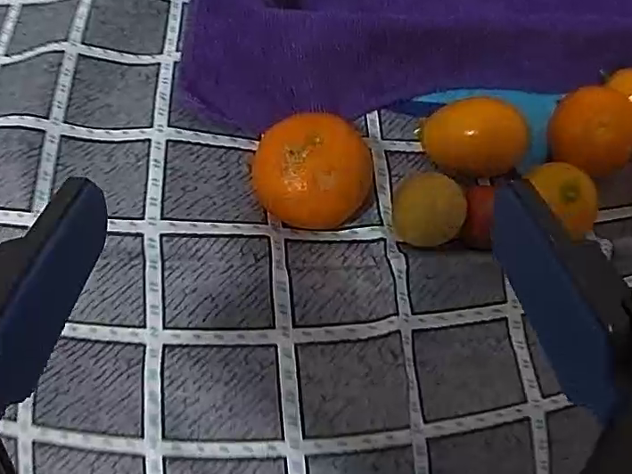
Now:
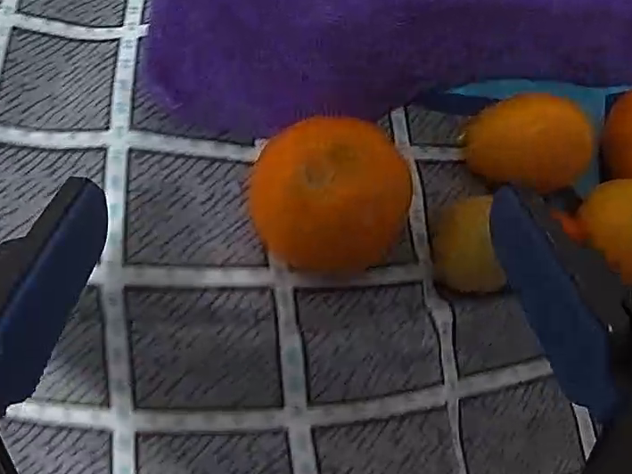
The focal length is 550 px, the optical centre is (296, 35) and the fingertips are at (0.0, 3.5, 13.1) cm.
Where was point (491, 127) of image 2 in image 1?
[440, 123]
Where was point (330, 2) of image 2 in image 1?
[322, 32]
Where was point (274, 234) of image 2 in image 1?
[270, 201]
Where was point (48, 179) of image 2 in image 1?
[106, 163]
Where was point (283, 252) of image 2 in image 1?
[277, 214]
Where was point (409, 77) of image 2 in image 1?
[385, 89]
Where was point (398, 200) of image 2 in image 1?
[359, 172]
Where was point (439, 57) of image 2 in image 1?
[411, 73]
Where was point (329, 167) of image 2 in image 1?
[307, 147]
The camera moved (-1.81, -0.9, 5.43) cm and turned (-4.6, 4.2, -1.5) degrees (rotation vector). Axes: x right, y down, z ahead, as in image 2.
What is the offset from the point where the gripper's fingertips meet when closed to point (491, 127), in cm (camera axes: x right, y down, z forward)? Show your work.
Match in image 1: (440, 123)
Lens distortion: small
Corrected for the turn = (440, 123) rotated by (4.6, -4.2, 1.5) degrees = (395, 80)
Disparity in x = 395 − 491 = -96 px
Pixels from centre = 395 − 296 = 99 px
Depth = (focal length × move right − pixels from centre × move ahead) / disparity = (550 × (-1.81) − 99 × 5.43) / (-96) = (-995.5 − 537.57) / (-96) = -1533.07 / (-96) = 16.0 cm
Right of the camera ≈ 5.9 cm
Down from the camera ≈ 2.8 cm
Offset = (right, down, depth) − fingertips = (5.9, 2.8, 16.0) − (0.0, 3.5, 13.1) = (5.9, -0.7, 2.9) cm
Between the fingers? no
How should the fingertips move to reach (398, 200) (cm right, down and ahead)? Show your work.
Match in image 1: (359, 172)
Lens distortion: small
Corrected for the turn = (359, 172) rotated by (4.6, -4.2, 1.5) degrees = (315, 126)
Disparity in x = 315 − 398 = -83 px
Pixels from centre = 315 − 296 = 19 px
Depth = (focal length × move right − pixels from centre × move ahead) / disparity = (550 × (-1.81) − 19 × 5.43) / (-83) = (-995.5 − 103.17) / (-83) = -1098.67 / (-83) = 13.2 cm
Right of the camera ≈ 2.6 cm
Down from the camera ≈ 4.2 cm
Offset = (right, down, depth) − fingertips = (2.6, 4.2, 13.2) − (0.0, 3.5, 13.1) = (2.6, 0.7, 0.1) cm
Between the fingers? maybe
